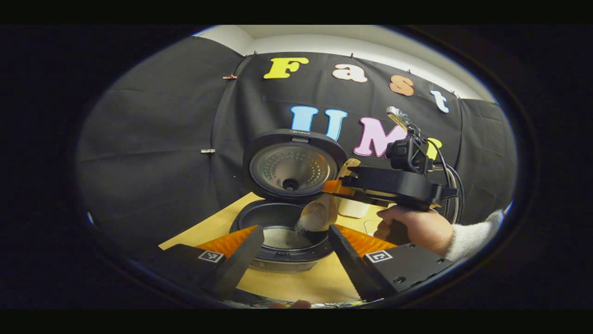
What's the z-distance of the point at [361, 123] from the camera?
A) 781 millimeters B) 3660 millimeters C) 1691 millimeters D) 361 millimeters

A

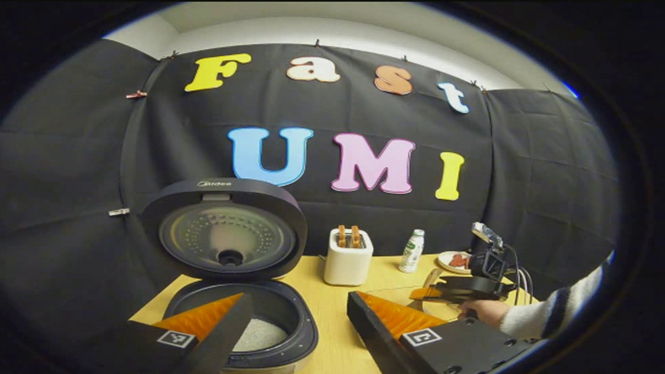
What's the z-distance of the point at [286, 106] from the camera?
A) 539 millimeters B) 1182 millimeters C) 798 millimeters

C

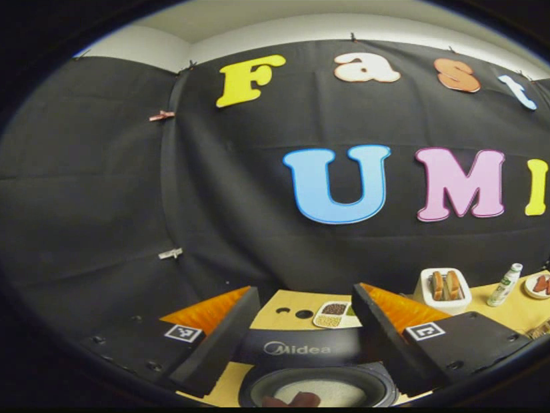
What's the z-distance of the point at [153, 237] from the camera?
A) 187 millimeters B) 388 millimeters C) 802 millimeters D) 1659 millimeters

C

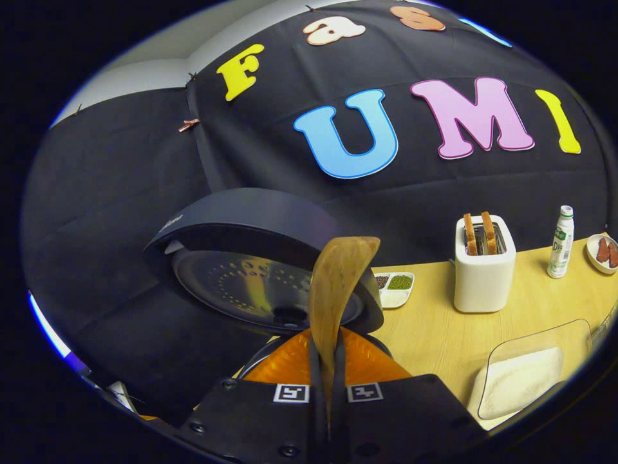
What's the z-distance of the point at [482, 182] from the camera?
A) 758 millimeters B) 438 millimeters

B

